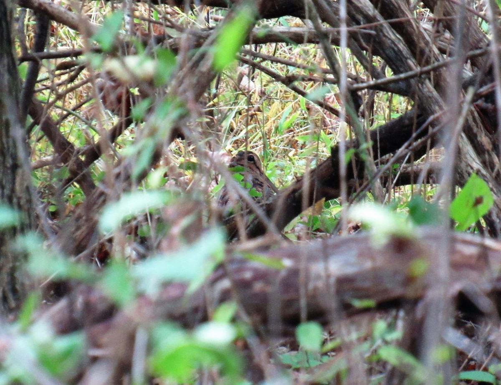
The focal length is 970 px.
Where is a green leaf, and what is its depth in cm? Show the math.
Pixel: (182, 263)
Opposite edges: (137, 282), (223, 246)
Span in the image = sqrt((223 - 137)^2 + (282 - 246)^2) = 93 px
Real span ≈ 7.4 cm
Distance = focal length * real span / span in the image = 970 * 7.4 / 93 = 77.2 cm
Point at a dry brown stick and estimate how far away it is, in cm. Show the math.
Pixel: (62, 148)
Opposite edges: (31, 102), (92, 191)
Span in the image = sqrt((92 - 31)^2 + (191 - 102)^2) = 108 px
Real span ≈ 22.4 cm
Distance = focal length * real span / span in the image = 970 * 22.4 / 108 = 201.2 cm
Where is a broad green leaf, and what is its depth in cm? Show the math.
Pixel: (132, 207)
Opposite edges: (99, 222), (170, 192)
Span in the image = sqrt((170 - 99)^2 + (222 - 192)^2) = 77 px
Real span ≈ 6.5 cm
Distance = focal length * real span / span in the image = 970 * 6.5 / 77 = 81.9 cm
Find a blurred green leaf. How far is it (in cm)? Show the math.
Pixel: (189, 355)
Opposite edges: (153, 349), (240, 363)
Span in the image = sqrt((240 - 153)^2 + (363 - 349)^2) = 88 px
Real span ≈ 6.9 cm
Distance = focal length * real span / span in the image = 970 * 6.9 / 88 = 76.1 cm
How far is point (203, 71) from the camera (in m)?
1.34
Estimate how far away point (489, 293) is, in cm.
94.1
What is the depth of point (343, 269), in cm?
92.0
